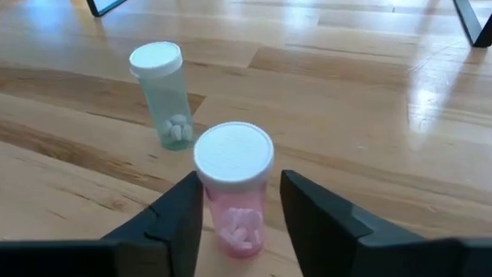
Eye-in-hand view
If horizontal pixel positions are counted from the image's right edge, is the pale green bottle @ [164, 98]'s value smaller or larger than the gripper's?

larger

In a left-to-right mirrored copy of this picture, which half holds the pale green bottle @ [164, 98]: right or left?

right

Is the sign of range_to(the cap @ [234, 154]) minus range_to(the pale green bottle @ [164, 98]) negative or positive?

negative

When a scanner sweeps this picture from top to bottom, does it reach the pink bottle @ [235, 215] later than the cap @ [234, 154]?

yes

